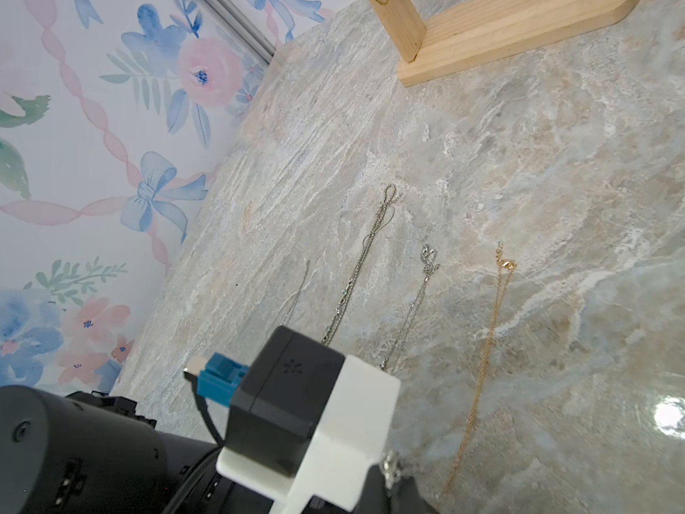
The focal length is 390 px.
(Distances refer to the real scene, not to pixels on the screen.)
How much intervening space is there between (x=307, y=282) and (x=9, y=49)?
602 mm

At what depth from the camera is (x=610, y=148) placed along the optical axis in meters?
0.249

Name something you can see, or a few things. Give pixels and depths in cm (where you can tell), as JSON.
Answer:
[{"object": "gold chain", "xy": [489, 351]}, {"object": "jewelry display stand", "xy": [524, 9], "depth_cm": 35.3}]

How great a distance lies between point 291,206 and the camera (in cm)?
53.0

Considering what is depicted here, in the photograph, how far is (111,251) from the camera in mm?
753

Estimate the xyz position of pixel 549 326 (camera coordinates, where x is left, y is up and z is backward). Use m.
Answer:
(-0.132, -0.042, -0.230)

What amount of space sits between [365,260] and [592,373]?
223mm

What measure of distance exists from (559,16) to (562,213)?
182 millimetres

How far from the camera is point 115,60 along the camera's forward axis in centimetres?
75.3

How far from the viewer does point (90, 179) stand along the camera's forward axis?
2.396ft

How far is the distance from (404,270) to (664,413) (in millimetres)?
207

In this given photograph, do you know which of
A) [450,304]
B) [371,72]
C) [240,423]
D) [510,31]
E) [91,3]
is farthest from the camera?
[91,3]

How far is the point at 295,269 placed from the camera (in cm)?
46.0

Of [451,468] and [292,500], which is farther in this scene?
[451,468]

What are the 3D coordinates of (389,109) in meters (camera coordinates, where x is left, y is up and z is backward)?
(-0.058, 0.165, -0.466)

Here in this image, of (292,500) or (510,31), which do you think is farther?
(510,31)

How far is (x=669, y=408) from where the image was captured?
0.172 meters

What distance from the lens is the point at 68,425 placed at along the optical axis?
5.90 inches
